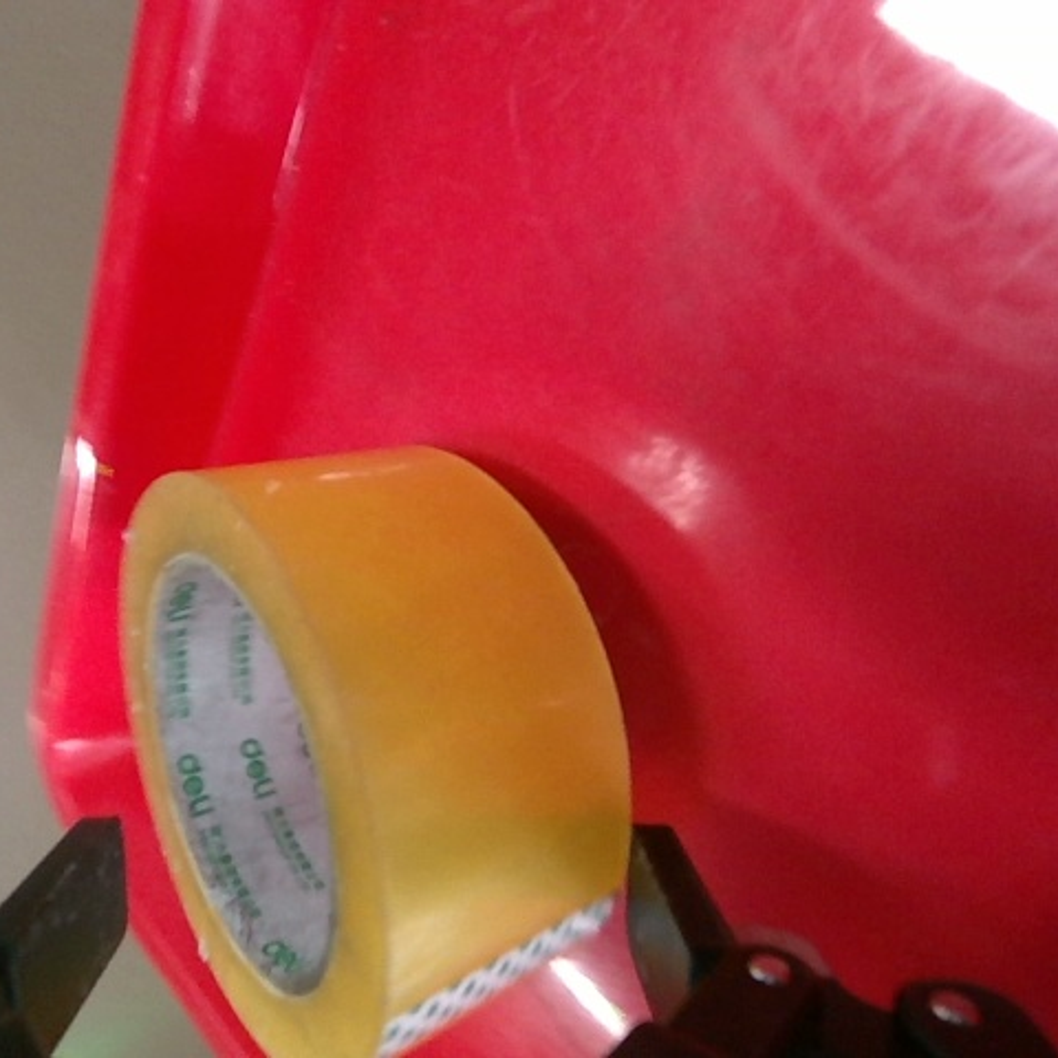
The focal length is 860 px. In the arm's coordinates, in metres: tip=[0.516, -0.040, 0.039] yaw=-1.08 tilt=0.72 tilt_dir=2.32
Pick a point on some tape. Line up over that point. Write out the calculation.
Tape: pixel (378, 710)
Spot straight below the gripper: (491, 765)
Offset right in the image ~ 0.024 m (as if seen from straight overhead; perspective puts the point's pixel left of the landing spot)
Offset up in the image ~ 0.047 m
Image right, in the arm's axes = (cos(yaw), sin(yaw)) = (cos(-1.08), sin(-1.08)) = (0.471, -0.882)
Image up, in the arm's axes = (-sin(yaw), cos(yaw)) = (0.882, 0.471)
Move = offset right * image right + offset up * image up = 0.024 * (0.471, -0.882) + 0.047 * (0.882, 0.471) = (0.053, 0.001) m
Goal = tip + move = (0.516, -0.040) + (0.053, 0.001) = (0.569, -0.039) m
Length of the move = sqrt(0.053**2 + 0.001**2) = 0.053 m
Lined up to begin with (within 0.02 m)? 0.053 >= 0.02, so no
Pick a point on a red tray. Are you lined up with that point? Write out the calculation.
Red tray: pixel (759, 281)
Spot straight below the gripper: (491, 765)
Offset right in the image ~ 0.049 m
Offset up in the image ~ 0.103 m
Image right, in the arm's axes = (cos(yaw), sin(yaw)) = (cos(-1.08), sin(-1.08)) = (0.471, -0.882)
Image up, in the arm's axes = (-sin(yaw), cos(yaw)) = (0.882, 0.471)
Move = offset right * image right + offset up * image up = 0.049 * (0.471, -0.882) + 0.103 * (0.882, 0.471) = (0.114, 0.005) m
Goal = tip + move = (0.516, -0.040) + (0.114, 0.005) = (0.630, -0.035) m
Length of the move = sqrt(0.114**2 + 0.005**2) = 0.114 m
Lined up (within 0.02 m)? 0.114 >= 0.02, so no
